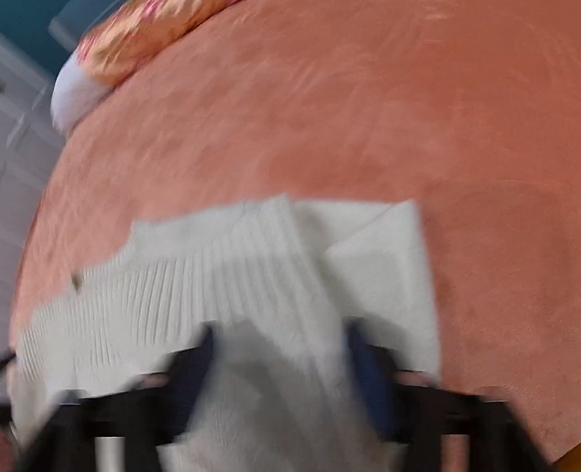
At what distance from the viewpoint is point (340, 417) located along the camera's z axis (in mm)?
110

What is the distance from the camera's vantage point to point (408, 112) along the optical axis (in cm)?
18.4

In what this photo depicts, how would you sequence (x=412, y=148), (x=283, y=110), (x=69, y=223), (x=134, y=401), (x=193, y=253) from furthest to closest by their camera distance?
1. (x=69, y=223)
2. (x=283, y=110)
3. (x=193, y=253)
4. (x=412, y=148)
5. (x=134, y=401)

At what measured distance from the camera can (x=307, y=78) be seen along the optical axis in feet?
0.84

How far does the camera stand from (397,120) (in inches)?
7.30

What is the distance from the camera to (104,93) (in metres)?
0.81

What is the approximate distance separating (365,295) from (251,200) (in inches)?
4.44

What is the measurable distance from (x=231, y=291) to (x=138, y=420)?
11.8 cm

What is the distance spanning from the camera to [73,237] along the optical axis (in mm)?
381

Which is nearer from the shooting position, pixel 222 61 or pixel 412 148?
pixel 412 148

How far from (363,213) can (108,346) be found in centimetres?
24.6

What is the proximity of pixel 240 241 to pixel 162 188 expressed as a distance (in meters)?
0.15

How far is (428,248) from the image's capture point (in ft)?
0.46

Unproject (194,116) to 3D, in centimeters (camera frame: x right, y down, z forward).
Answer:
(-12.1, -15.3, 32.8)

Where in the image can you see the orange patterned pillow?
[170, 14]

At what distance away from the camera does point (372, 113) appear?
198 millimetres

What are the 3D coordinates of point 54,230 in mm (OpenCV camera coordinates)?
(-513, -21, 468)

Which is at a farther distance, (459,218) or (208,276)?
(208,276)
